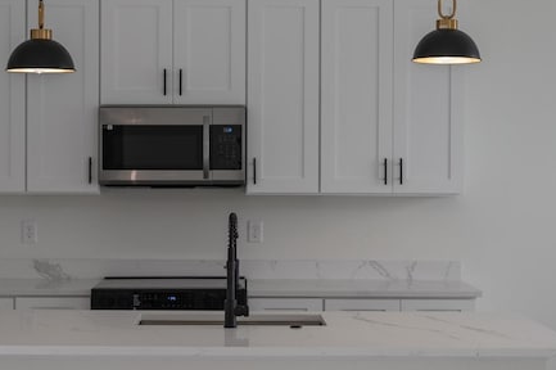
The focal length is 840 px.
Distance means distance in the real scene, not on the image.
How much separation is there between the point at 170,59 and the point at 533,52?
197 cm

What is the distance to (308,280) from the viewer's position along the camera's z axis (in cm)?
453

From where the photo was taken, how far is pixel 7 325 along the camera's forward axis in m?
2.87

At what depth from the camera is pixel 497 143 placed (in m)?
4.60

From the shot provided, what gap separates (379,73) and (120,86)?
4.31 feet

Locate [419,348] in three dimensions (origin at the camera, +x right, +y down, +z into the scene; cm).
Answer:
(43, 50, 259)

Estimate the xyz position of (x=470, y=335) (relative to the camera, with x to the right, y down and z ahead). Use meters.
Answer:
(0.63, 0.50, 2.78)

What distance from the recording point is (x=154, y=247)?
14.9 feet

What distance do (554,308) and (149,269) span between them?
221 cm

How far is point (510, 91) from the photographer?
4.59 metres

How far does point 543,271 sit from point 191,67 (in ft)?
7.21

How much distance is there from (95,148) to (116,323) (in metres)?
1.47

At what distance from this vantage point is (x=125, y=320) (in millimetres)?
3013

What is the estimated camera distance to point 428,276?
4.58 m

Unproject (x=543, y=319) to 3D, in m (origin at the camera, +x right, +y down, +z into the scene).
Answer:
(1.44, 0.73, 4.62)

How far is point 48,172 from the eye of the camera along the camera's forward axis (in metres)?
4.19

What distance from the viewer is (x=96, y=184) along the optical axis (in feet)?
13.8

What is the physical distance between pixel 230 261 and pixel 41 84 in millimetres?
1844
